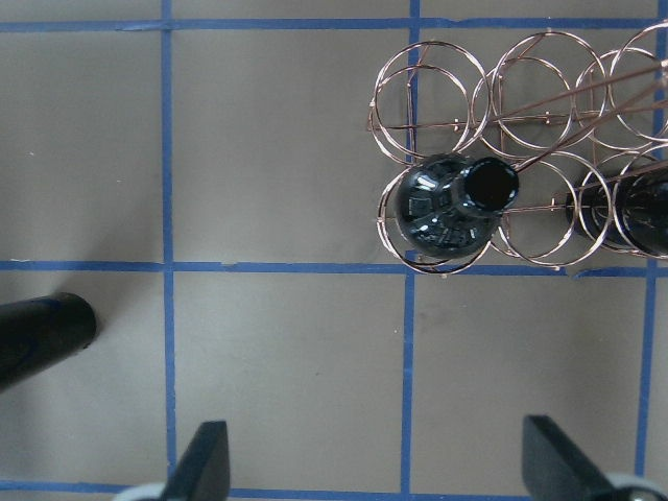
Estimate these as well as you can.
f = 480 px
From where the camera sits, does the surface at x=640, y=172 lie nearer than the surface at x=361, y=249? Yes or no?
Yes
Report the depth value at the surface at x=101, y=377. Tell me briefly.
In camera coordinates, the surface at x=101, y=377 has a depth of 0.504 m.
The surface at x=120, y=121 is how far from the camera? Tell me briefly.
The estimated depth of the surface at x=120, y=121 from the camera is 0.483 m.
